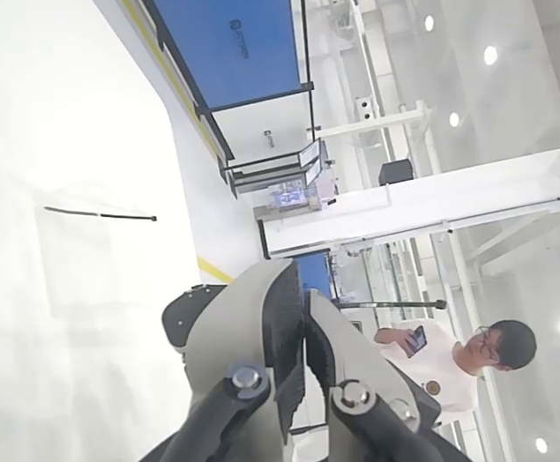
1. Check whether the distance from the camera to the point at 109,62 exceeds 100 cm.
No.
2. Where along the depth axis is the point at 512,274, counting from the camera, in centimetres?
Approximately 391.6 cm.
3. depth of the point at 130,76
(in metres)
Approximately 0.565 m.
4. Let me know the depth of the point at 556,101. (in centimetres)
Approximately 313.0 cm.
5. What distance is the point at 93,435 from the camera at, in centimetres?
Approximately 28.8 cm.
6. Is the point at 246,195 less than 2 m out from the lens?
No.
